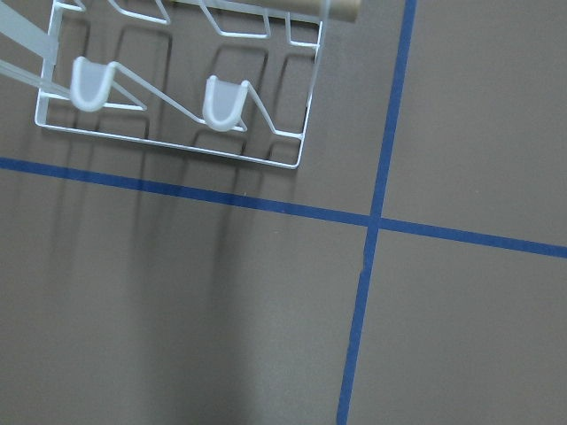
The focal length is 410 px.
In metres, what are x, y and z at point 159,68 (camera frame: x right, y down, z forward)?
(-0.109, -0.124, 0.357)

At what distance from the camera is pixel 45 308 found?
35.8 cm

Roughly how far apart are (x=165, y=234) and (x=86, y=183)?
8.2 centimetres

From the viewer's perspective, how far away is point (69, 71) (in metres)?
0.36

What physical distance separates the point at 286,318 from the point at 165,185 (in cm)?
15.8

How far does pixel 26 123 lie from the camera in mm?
357

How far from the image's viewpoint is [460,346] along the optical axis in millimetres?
363

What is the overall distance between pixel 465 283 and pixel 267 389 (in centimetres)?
19.9

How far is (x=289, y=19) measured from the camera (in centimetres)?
35.4

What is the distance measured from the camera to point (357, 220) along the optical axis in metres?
0.36

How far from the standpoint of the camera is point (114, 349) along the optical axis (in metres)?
0.36

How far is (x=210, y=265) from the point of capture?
360 millimetres

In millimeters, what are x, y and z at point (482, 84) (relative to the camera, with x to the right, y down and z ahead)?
(174, -112, 361)

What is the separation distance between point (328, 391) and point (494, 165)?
9.79 inches

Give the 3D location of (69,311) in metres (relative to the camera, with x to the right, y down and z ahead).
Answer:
(-0.188, 0.088, 0.359)

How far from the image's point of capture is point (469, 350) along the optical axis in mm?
363

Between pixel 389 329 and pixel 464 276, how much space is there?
82 millimetres

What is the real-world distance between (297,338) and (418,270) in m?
0.12
